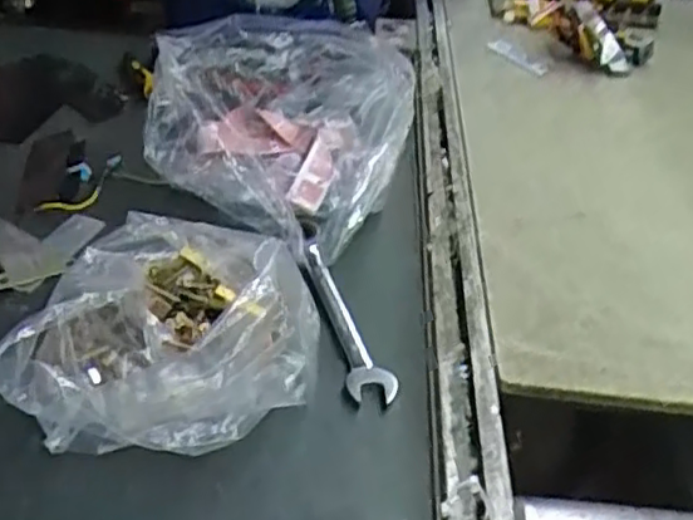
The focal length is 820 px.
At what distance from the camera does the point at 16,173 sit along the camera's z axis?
73.5cm

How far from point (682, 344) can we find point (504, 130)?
0.32m

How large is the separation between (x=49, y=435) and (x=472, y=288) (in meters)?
0.34

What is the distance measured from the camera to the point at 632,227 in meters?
0.73

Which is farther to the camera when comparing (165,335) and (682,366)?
(682,366)

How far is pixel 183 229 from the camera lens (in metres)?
0.56

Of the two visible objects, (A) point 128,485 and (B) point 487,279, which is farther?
(B) point 487,279

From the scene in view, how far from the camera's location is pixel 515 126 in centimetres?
86.8

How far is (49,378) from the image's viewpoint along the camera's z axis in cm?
47.7

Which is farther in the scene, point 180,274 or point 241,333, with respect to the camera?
point 180,274

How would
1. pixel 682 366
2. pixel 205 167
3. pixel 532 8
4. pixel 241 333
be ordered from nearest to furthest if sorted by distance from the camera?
pixel 241 333 → pixel 682 366 → pixel 205 167 → pixel 532 8

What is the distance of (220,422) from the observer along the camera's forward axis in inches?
18.55

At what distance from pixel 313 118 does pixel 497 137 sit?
0.21 m

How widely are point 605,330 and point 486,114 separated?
335 mm

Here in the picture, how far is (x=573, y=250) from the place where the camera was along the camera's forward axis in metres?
0.70

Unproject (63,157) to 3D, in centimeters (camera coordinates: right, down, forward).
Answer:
(-25.0, -9.0, 71.3)

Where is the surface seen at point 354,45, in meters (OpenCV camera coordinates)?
(0.006, -0.174, 0.672)

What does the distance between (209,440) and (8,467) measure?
12.6 centimetres

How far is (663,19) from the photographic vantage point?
1.14 m

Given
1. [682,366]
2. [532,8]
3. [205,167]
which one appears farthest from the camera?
[532,8]

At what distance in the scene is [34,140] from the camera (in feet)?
2.41

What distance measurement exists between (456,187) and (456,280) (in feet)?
0.45

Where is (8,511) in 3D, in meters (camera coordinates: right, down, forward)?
(-0.192, 0.143, 0.455)
